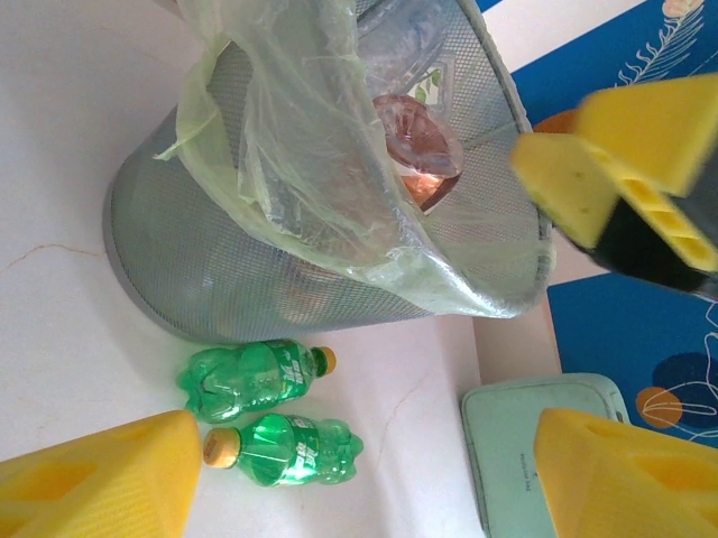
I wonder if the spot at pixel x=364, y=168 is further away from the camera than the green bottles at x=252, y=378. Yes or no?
no
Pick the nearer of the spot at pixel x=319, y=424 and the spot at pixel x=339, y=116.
spot at pixel x=339, y=116
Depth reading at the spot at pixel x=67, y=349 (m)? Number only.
0.321
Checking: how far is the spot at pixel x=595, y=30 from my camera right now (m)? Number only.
0.581
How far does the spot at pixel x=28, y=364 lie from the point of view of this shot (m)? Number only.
0.301
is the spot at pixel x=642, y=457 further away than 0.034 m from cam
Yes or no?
yes
